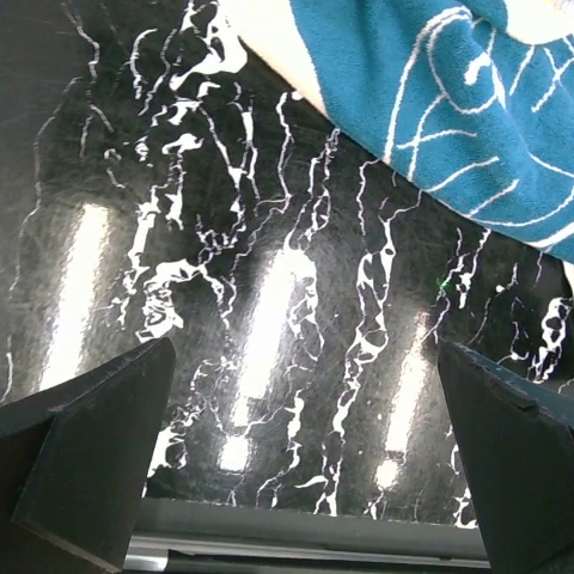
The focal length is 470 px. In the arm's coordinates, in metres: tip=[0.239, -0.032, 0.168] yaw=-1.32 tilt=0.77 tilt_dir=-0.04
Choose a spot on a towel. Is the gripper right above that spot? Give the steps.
Towel: pixel (538, 114)
Spot straight below the gripper: (241, 288)
Offset right in the picture ~ 0.200 m
Offset up in the picture ~ 0.119 m
Picture right, in the arm's axes = (cos(yaw), sin(yaw)) = (cos(-1.32), sin(-1.32)) = (0.248, -0.969)
Picture up, in the arm's axes = (-sin(yaw), cos(yaw)) = (0.969, 0.248)
Move = offset right * picture right + offset up * picture up = 0.200 * (0.248, -0.969) + 0.119 * (0.969, 0.248) = (0.165, -0.164) m
New position = tip + move = (0.239, -0.032) + (0.165, -0.164) = (0.404, -0.196) m
Length of the move = sqrt(0.165**2 + (-0.164)**2) = 0.233 m
Lined up (within 0.02 m)? 0.233 >= 0.02, so no
